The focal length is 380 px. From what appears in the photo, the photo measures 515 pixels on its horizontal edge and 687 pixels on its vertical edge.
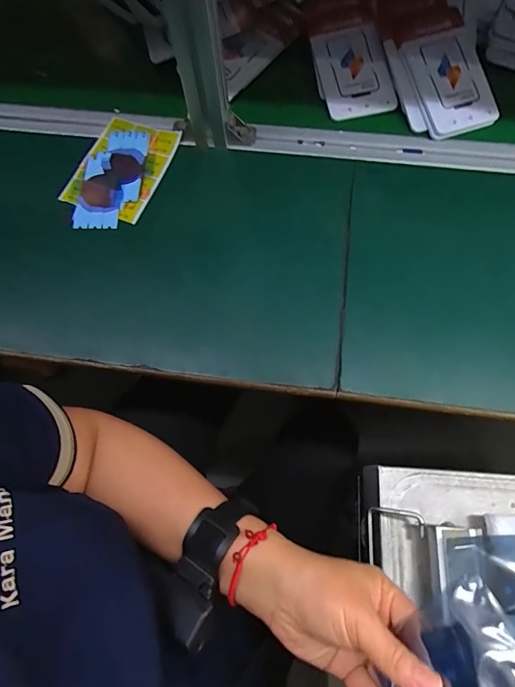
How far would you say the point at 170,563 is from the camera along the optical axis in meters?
0.305

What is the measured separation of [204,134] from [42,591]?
46.6 cm

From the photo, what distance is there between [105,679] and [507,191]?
0.579m

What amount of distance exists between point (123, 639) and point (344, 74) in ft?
1.989

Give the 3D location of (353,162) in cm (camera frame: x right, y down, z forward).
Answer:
(11.7, -22.0, 46.7)

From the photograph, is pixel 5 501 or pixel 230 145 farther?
pixel 230 145

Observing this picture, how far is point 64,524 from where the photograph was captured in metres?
0.254

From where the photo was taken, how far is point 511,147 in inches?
18.38

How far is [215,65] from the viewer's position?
0.370 metres

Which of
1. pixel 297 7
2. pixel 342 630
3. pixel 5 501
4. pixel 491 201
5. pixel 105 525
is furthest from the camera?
pixel 297 7

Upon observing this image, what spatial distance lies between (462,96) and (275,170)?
24.1 centimetres

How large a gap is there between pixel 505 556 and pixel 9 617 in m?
0.359

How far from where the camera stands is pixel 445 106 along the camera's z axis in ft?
1.512

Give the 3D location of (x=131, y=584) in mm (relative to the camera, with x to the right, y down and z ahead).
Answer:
(-90, 171, 273)

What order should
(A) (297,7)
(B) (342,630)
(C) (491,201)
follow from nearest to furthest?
1. (B) (342,630)
2. (C) (491,201)
3. (A) (297,7)

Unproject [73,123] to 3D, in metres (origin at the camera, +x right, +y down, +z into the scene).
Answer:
(-0.235, -0.280, 0.489)

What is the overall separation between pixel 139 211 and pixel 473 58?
1.491 ft

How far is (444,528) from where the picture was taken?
1.096ft

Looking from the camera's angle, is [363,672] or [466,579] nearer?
[363,672]

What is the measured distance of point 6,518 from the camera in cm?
21.1

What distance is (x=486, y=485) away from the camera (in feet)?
1.219

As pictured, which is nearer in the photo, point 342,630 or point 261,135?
point 342,630

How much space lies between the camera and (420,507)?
370mm
